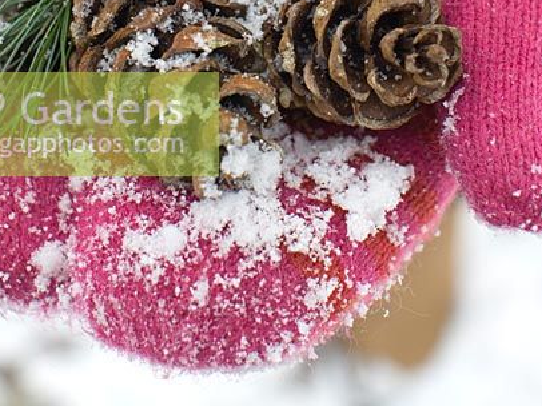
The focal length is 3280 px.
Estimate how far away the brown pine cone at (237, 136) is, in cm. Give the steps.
Edge pixels: (249, 73), (212, 195)
True size ≈ 3.0 cm
Apparent size = sqrt((249 - 212)^2 + (195 - 73)^2) = 127 px
Depth = focal length * true size / apparent size = 3280 * 3.0 / 127 = 77.5 cm
